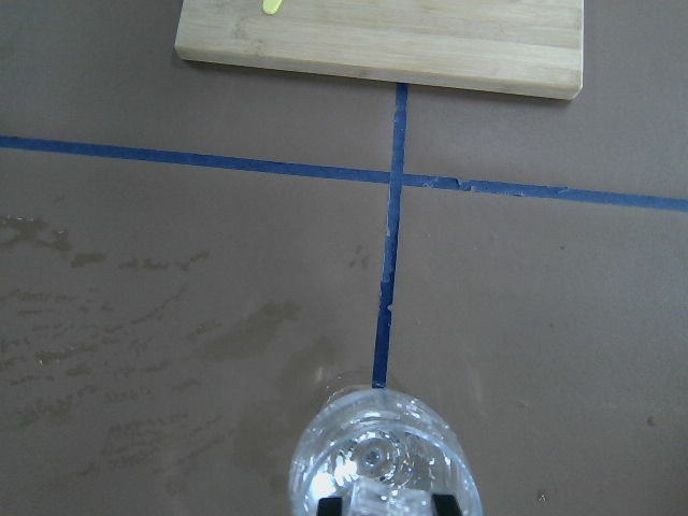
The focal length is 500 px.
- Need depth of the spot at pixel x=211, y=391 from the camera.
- 36.4 cm
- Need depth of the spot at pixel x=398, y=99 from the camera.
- 41.0 cm
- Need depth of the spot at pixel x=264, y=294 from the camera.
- 37.8 cm
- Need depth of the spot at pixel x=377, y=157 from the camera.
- 40.0 cm
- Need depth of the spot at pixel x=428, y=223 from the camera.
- 39.0 cm
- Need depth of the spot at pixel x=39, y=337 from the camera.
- 37.0 cm
